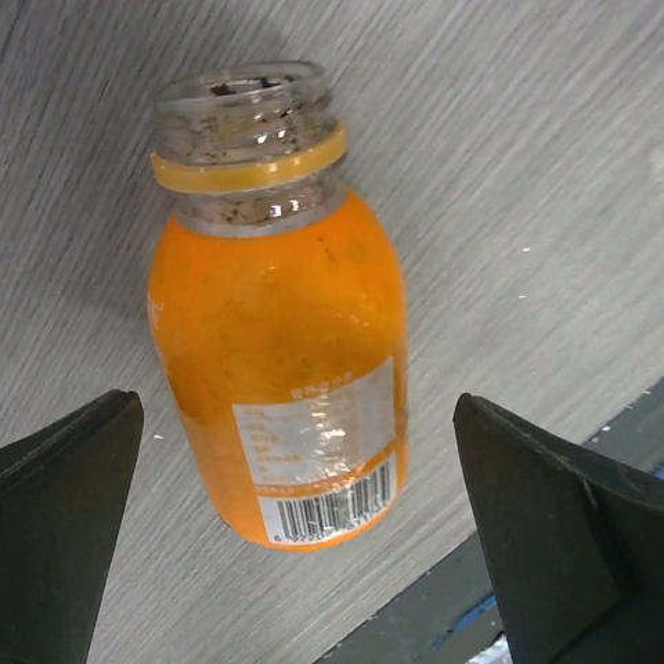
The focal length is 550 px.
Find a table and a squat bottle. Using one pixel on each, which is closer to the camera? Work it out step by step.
Table: pixel (585, 166), depth ≈ 16.7 cm
Squat bottle: pixel (278, 360), depth ≈ 11.0 cm
Comparison: 11.0 < 16.7
Closer to the camera: squat bottle
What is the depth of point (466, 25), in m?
0.137
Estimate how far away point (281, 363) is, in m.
0.110
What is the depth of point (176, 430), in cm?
19.8
